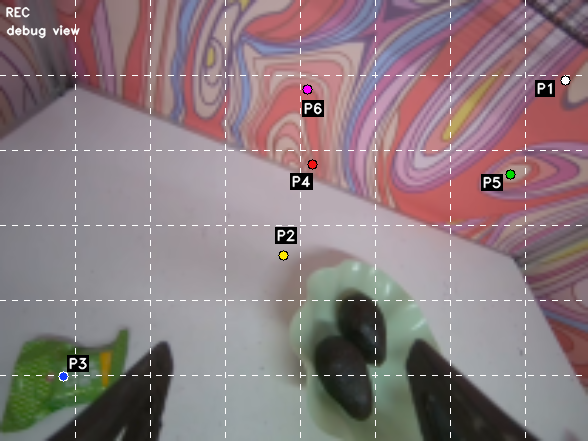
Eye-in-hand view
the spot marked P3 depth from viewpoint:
227 millimetres
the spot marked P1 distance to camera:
428 millimetres
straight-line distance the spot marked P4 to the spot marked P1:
458 millimetres
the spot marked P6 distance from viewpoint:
466 millimetres
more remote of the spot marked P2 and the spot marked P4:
the spot marked P4
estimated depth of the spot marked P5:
561 millimetres
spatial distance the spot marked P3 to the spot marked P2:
287 millimetres
